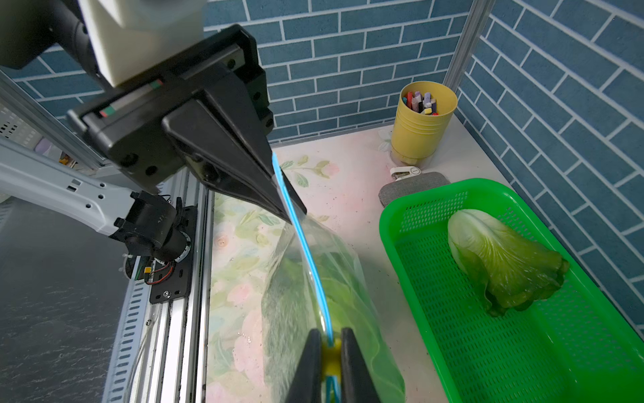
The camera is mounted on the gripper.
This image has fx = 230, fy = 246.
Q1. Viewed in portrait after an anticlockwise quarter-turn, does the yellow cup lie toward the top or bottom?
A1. top

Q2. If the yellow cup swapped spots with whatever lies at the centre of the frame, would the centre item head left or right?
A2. right

